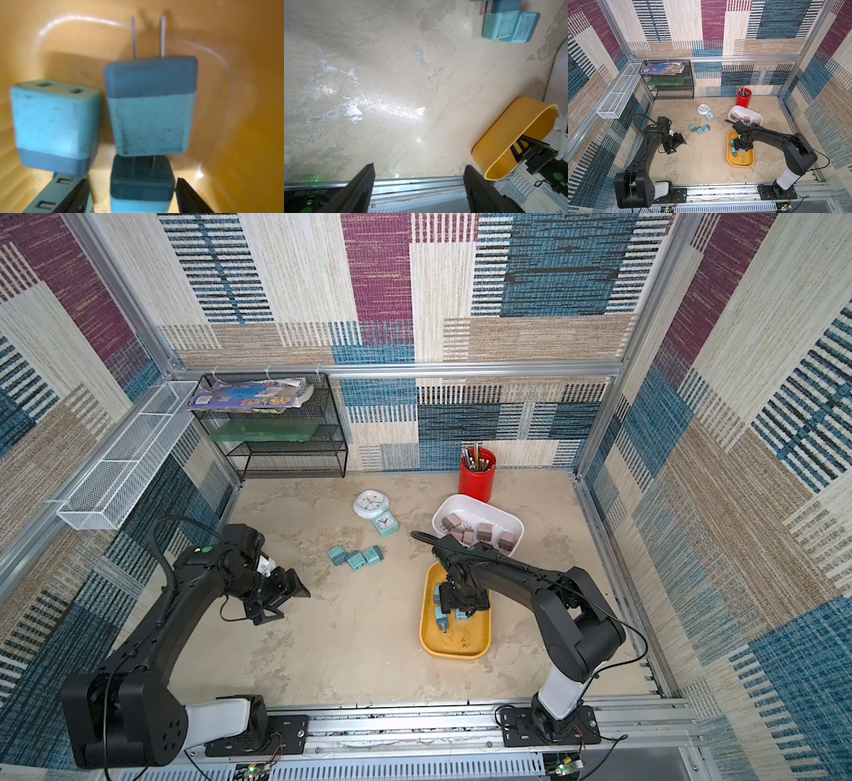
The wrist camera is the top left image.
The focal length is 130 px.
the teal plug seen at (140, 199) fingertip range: 1.4 cm
